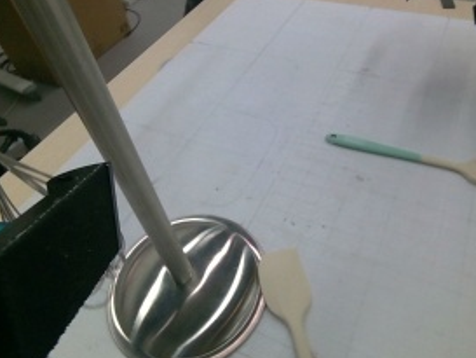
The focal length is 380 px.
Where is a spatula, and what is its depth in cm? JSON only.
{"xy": [285, 287], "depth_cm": 33.6}
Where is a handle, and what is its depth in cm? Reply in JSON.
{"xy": [347, 142], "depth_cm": 44.1}
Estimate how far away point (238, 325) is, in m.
0.314
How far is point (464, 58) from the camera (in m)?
0.538
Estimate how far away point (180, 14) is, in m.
2.050
